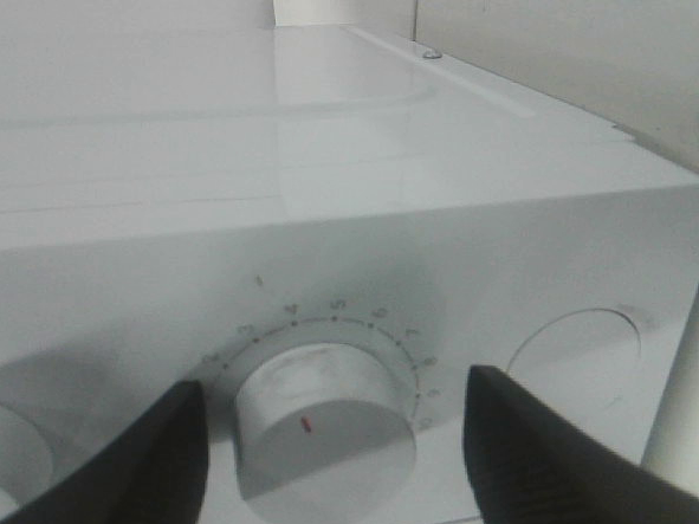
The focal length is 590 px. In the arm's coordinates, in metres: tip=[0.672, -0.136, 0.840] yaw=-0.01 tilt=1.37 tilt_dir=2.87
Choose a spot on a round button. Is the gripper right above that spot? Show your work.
Round button: pixel (588, 356)
Where the gripper would land: (321, 416)
Gap right in the image: about -0.005 m (measured parallel to the ground, though from here the point appears right of the landing spot)
Gap up in the image: about 0.008 m
Image right, in the arm's axes = (cos(yaw), sin(yaw)) = (cos(-0.01), sin(-0.01)) = (1.000, -0.010)
Image up, in the arm's axes = (-sin(yaw), cos(yaw)) = (0.010, 1.000)
Move = gap right * image right + gap up * image up = -0.005 * (1.000, -0.010) + 0.008 * (0.010, 1.000) = (-0.005, 0.008) m
New position = tip + move = (0.672, -0.136) + (-0.005, 0.008) = (0.667, -0.128) m
Length of the move = sqrt((-0.005)^2 + 0.008^2) = 0.009 m
Lined up (within 0.02 m)? 0.009 < 0.02, so yes
